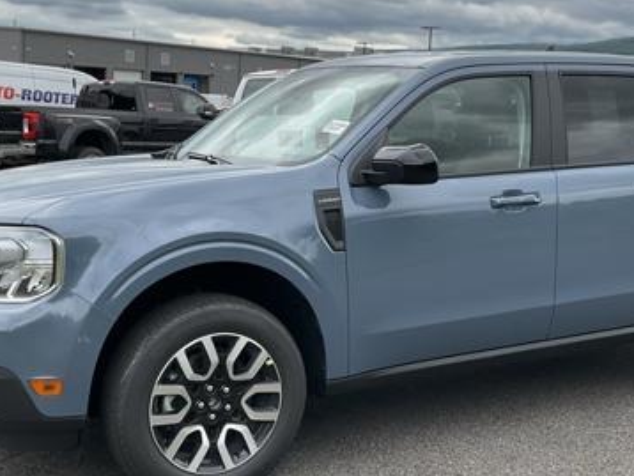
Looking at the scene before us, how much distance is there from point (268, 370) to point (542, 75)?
6.47 ft

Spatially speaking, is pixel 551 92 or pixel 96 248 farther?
pixel 551 92

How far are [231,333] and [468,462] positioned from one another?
4.03 ft

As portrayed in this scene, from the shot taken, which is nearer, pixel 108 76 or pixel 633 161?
pixel 633 161

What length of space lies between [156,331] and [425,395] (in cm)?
197

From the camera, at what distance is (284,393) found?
3859 mm

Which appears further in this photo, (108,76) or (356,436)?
(108,76)

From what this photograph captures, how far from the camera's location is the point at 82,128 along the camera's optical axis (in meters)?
16.1

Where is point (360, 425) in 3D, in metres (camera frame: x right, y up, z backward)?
(0.21, -0.90, -4.67)

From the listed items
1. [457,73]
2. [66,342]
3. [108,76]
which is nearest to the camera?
[66,342]

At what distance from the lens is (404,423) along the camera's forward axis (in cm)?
468

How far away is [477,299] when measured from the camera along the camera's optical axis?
4.26 m

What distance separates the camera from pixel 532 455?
167 inches

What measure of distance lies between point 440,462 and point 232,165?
1.56 meters

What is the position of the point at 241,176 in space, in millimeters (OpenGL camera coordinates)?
(-298, 246, -3878)

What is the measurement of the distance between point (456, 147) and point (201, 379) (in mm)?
1530

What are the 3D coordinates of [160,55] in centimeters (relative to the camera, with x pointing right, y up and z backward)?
(-1191, 1390, -7450)

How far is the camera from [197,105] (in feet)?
60.5

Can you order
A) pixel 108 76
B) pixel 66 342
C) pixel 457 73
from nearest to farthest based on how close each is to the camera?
pixel 66 342
pixel 457 73
pixel 108 76

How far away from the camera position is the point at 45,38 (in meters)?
65.2

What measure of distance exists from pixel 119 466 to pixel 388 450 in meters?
1.17

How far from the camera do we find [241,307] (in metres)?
3.76

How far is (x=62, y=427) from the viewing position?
11.6ft
